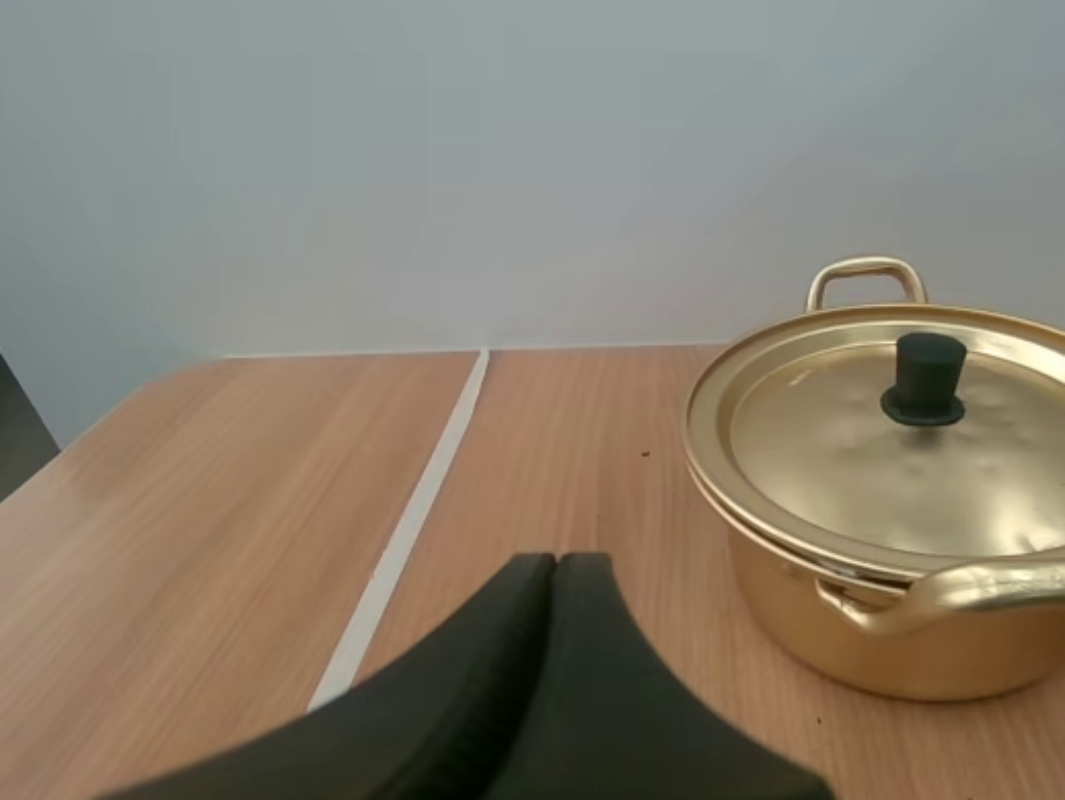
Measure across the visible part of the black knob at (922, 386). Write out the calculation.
True size: about 3.2 cm
Edges: (920, 427), (926, 332)
Apparent size = sqrt((926 - 920)^2 + (427 - 332)^2) = 95 px
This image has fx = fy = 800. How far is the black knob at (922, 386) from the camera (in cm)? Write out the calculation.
Distance from the camera = focal length * true size / apparent size = 800 * 3.2 / 95 = 26.9 cm
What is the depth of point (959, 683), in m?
0.252
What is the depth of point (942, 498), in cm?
24.3
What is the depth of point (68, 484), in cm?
41.1
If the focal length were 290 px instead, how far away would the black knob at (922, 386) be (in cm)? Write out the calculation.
Distance from the camera = focal length * true size / apparent size = 290 * 3.2 / 95 = 9.8 cm
